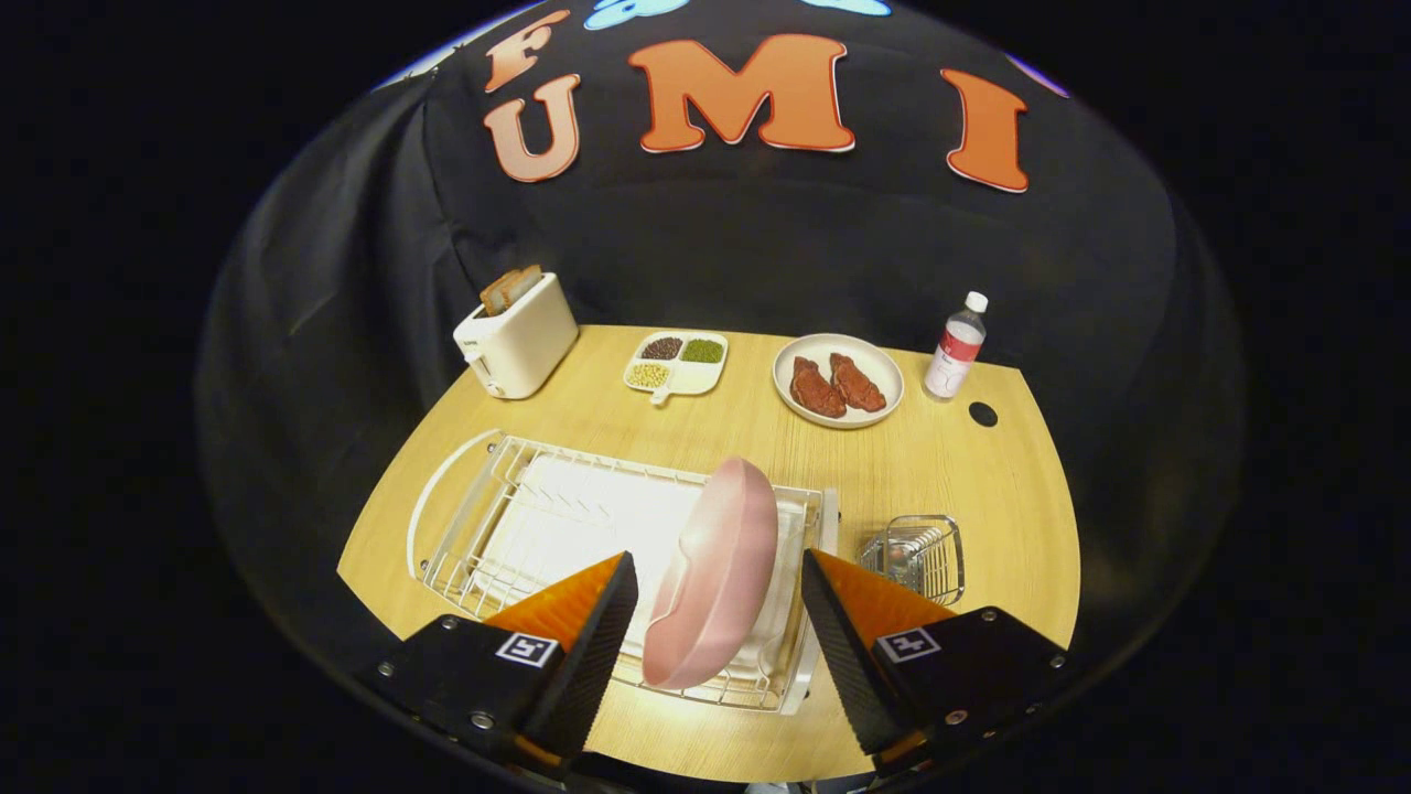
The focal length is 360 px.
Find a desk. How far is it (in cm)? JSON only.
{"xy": [969, 474], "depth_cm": 36.2}
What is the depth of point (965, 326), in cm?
37.0
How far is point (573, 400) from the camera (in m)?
0.518
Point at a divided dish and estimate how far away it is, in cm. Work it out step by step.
Position in the image: (676, 362)
Edge pixels: (625, 366), (722, 370)
Size in pixels = sqrt((722 - 625)^2 + (370 - 366)^2) = 97 px
Real size: about 15.0 cm
Distance = focal length * real size / size in pixels = 360 * 15.0 / 97 = 55.7 cm
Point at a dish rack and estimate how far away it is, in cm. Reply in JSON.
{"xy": [518, 518], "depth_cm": 37.9}
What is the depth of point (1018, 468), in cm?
35.2
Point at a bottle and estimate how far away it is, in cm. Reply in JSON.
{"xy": [955, 347], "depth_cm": 38.8}
